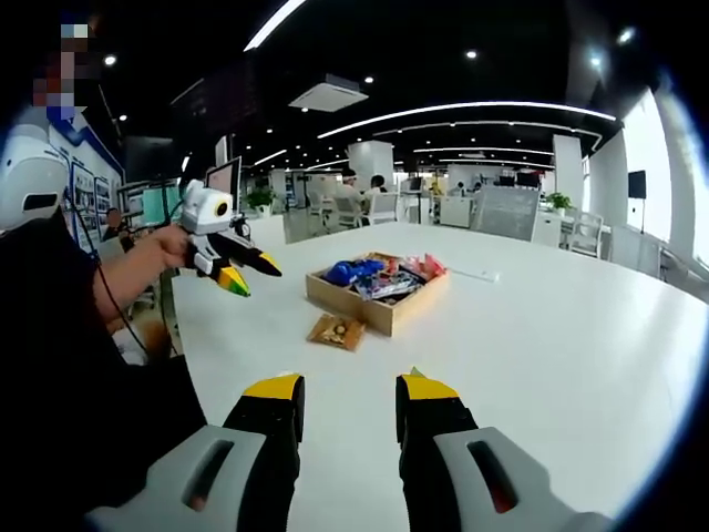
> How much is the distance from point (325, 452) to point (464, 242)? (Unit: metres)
Around 0.859 metres.
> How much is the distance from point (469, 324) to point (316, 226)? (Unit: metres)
Around 4.531 metres.
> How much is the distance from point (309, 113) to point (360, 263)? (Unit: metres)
Around 4.627 metres.
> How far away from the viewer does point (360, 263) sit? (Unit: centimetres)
41.2 centimetres, roughly.
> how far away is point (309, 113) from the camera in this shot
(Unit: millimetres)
Around 3781 millimetres.
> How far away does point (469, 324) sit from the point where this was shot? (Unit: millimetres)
Somewhere near 321 millimetres.
